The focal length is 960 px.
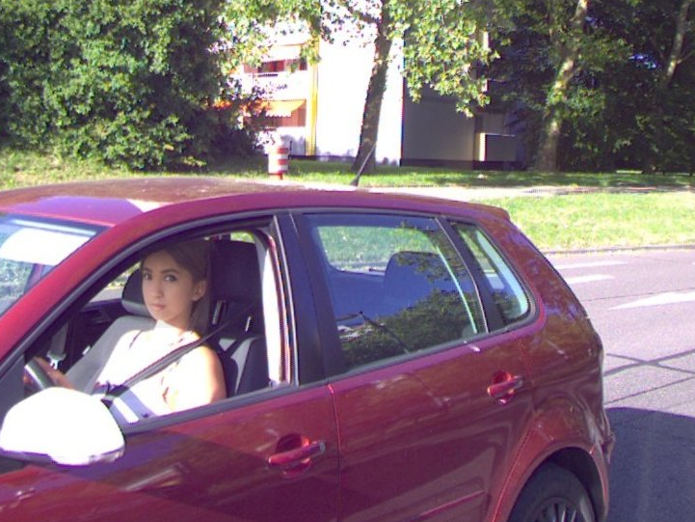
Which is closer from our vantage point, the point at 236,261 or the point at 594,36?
the point at 236,261

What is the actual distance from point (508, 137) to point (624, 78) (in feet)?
34.0

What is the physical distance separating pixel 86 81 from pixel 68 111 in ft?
2.76

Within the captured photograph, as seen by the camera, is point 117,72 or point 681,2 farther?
point 681,2

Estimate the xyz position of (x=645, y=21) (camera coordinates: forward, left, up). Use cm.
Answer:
(4193, -1229, 974)

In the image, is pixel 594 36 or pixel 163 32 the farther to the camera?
pixel 594 36

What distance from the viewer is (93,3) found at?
69.6 ft

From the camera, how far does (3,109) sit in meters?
20.7

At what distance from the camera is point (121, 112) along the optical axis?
70.2 feet

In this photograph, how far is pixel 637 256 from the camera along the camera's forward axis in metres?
16.6

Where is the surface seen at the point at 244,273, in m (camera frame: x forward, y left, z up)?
(4.05, 0.45, -0.05)

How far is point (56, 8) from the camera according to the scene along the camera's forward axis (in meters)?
21.4

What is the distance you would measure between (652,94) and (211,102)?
23.5m

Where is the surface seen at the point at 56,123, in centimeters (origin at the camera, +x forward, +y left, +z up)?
(2124, 672, 304)

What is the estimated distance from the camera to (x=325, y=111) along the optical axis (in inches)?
1893

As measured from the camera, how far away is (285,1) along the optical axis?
69.3 ft

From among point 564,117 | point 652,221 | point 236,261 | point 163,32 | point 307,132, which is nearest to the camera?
point 236,261

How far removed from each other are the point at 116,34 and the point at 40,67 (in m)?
2.11

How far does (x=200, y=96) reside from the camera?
2339cm

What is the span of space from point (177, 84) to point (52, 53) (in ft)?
10.9

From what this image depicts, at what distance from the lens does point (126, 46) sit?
22.0m

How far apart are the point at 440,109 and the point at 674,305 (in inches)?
1476

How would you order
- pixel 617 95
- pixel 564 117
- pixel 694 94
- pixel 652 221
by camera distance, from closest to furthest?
pixel 652 221 → pixel 564 117 → pixel 617 95 → pixel 694 94
